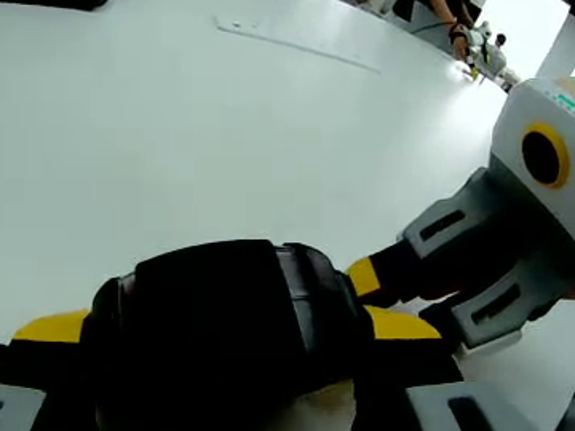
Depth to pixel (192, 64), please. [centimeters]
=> I'd say 30.6 cm.
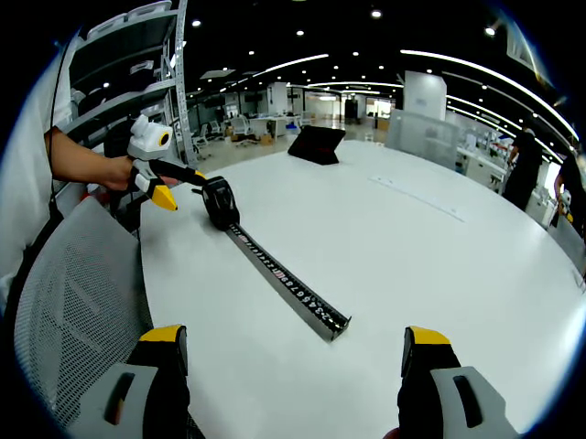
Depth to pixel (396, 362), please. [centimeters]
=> I'd say 14.3 cm.
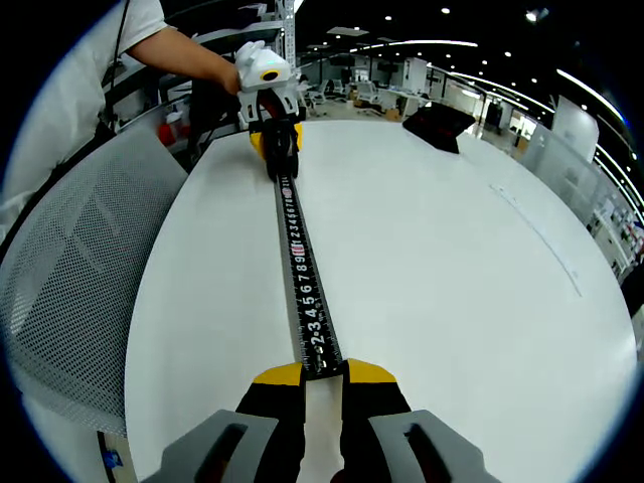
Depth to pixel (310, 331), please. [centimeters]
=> I'd say 12.8 cm.
